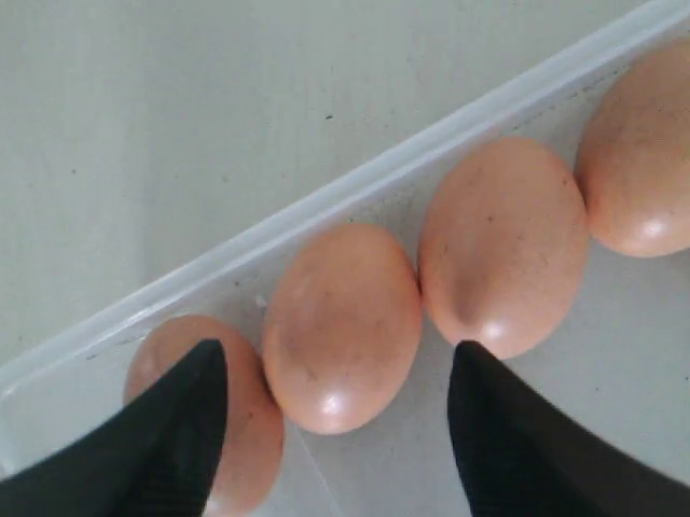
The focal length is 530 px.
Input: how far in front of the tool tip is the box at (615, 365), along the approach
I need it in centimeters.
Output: 3.9 cm
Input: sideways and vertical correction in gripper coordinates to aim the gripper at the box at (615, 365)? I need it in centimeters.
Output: right: 8.5 cm; down: 2.3 cm
